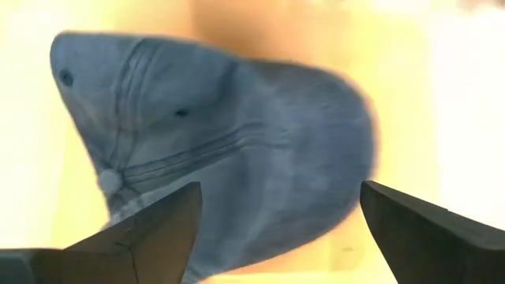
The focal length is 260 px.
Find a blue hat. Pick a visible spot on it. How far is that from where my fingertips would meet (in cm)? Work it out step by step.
Where the fingertips would meet: pixel (278, 189), depth ≈ 11.0 cm
Blue hat: pixel (192, 113), depth ≈ 15.9 cm
Ahead = object depth - fingertip depth = 15.9 - 11.0 = 4.9 cm
Right of the fingertips ≈ -4.9 cm
Down from the fingertips ≈ -3.8 cm
Distance = √(ahead² + right² + down²) = √(4.9² + (-4.9)² + (-3.8)²) = 7.9 cm
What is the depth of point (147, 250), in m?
0.065
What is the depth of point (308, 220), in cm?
16.4
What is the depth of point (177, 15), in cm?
20.5
